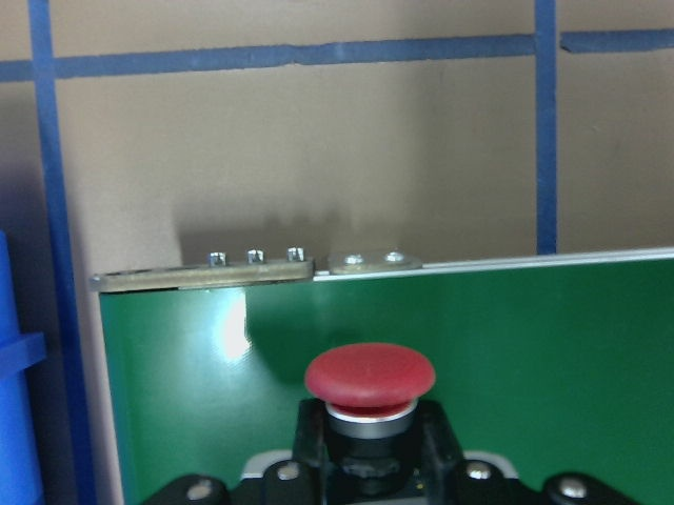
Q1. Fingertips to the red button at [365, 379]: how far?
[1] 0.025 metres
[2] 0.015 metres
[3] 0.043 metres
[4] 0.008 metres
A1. 1

